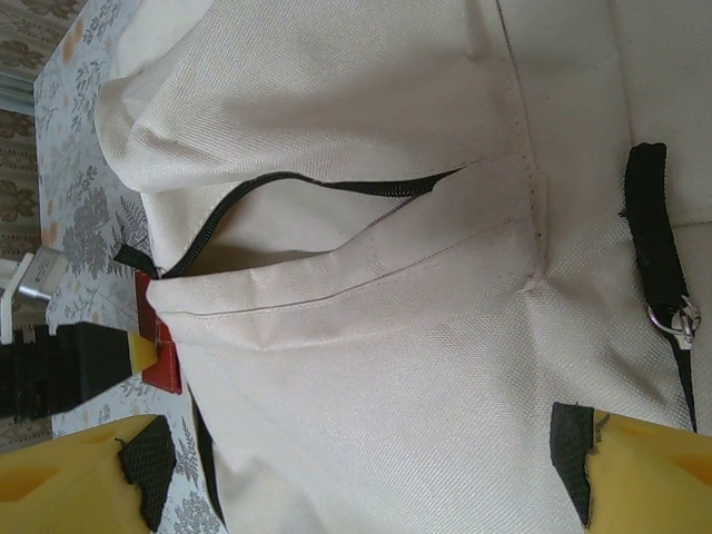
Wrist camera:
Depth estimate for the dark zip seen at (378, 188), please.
14.9 cm

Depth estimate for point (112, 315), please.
47.1 cm

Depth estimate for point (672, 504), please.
6.1 cm

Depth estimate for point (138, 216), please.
43.4 cm

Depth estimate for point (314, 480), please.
23.6 cm

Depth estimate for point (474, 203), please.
13.5 cm

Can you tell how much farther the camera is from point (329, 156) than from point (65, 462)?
8.2 cm

